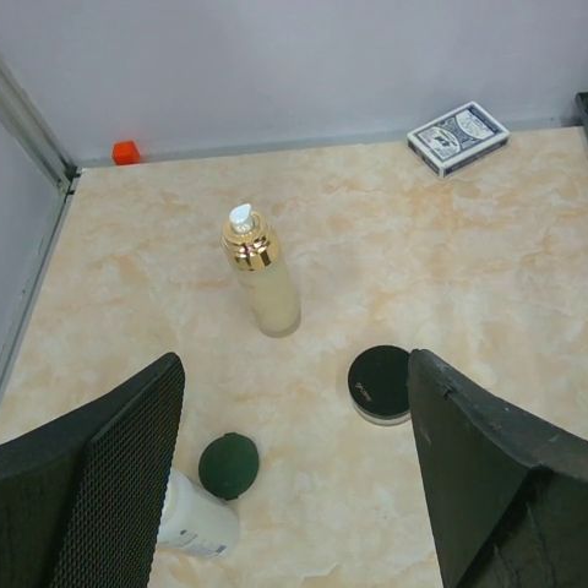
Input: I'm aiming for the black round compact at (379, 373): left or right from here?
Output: Right
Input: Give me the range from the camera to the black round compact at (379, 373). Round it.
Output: 17 inches
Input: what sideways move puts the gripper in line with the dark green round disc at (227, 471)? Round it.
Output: 2 inches to the left
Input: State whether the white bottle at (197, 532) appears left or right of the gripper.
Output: Left
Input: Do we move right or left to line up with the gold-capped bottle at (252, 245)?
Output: Left
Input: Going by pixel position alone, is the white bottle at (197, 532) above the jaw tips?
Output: No
